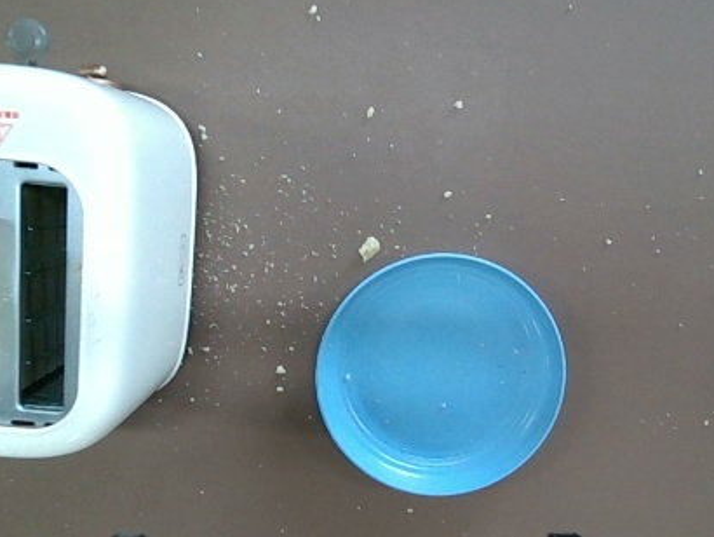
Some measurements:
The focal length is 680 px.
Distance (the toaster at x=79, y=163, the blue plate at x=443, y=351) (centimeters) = 30.4
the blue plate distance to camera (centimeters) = 54.8
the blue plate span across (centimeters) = 19.8
